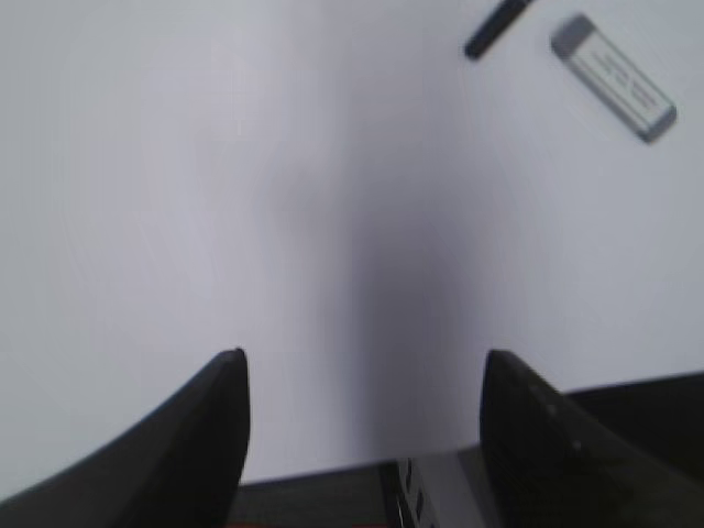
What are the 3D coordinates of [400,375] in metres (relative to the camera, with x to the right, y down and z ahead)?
(0.022, 0.062, 0.252)

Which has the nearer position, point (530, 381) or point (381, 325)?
point (530, 381)

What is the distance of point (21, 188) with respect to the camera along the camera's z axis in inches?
8.81

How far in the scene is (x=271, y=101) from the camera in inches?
8.57

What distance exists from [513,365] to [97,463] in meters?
0.075

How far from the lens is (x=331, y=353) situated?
0.248 meters

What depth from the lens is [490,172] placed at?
0.228m

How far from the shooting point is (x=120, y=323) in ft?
0.789

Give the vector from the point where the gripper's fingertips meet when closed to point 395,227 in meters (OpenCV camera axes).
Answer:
(0.016, -0.039, 0.112)

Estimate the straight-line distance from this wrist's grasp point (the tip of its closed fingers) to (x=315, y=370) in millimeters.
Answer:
133

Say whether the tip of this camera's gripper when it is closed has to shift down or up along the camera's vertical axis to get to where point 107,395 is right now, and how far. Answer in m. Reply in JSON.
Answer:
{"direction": "down", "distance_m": 0.038}

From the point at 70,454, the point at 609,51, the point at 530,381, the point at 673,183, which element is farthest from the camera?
the point at 70,454

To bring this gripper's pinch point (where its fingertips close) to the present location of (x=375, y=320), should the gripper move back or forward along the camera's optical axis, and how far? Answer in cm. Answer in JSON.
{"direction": "forward", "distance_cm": 12.4}

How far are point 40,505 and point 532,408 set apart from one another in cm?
7.2

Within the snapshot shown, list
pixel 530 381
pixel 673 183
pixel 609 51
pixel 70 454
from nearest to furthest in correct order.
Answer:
pixel 530 381, pixel 609 51, pixel 673 183, pixel 70 454

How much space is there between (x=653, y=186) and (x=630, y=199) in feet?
0.035

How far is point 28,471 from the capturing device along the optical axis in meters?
0.258

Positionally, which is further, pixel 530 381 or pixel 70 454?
pixel 70 454

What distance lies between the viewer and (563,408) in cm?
9.1

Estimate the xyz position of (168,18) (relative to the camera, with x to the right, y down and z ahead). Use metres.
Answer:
(-0.070, -0.086, 0.209)

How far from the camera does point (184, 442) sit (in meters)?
0.082

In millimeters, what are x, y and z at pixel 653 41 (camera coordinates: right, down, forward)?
(119, -80, 216)

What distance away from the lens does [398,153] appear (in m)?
0.225

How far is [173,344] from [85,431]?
0.061 meters

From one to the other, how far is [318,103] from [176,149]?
0.199ft

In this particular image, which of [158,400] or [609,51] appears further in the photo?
[158,400]

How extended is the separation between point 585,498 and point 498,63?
18.2 cm
